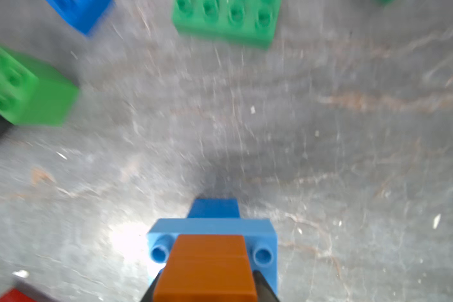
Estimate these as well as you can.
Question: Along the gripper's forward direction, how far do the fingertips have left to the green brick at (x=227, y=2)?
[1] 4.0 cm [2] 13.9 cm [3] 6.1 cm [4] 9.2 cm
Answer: [4]

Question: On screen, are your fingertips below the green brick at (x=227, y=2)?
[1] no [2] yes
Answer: [2]

